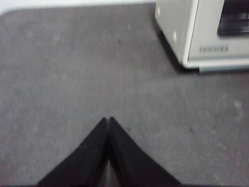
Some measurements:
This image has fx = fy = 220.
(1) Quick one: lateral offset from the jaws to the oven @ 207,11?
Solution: Around 12.6 cm right.
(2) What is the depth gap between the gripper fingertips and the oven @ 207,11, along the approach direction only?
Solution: The oven @ 207,11 is 19.0 cm ahead.
